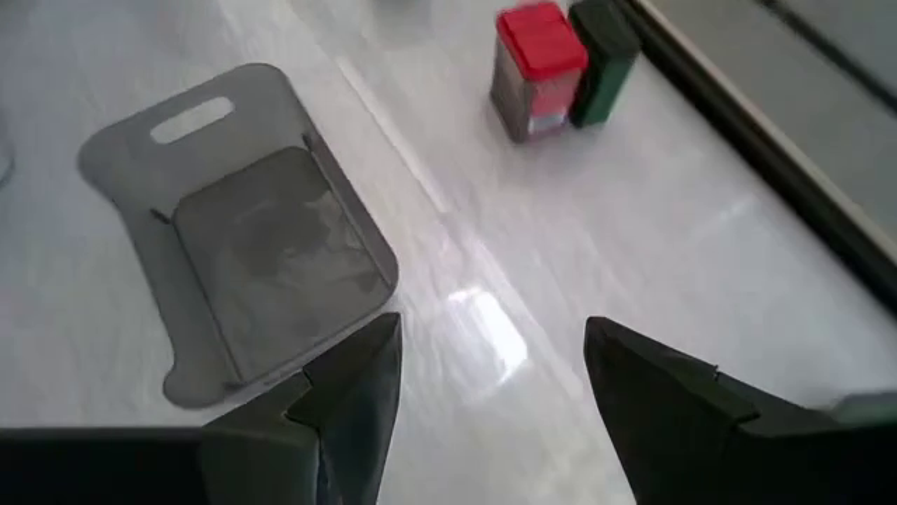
### Which vertical edge of the picture, left or right, is nearest to the green-lidded jar?
right

### Which way should the gripper drift, left or right, to steer clear of the green-lidded jar?
left

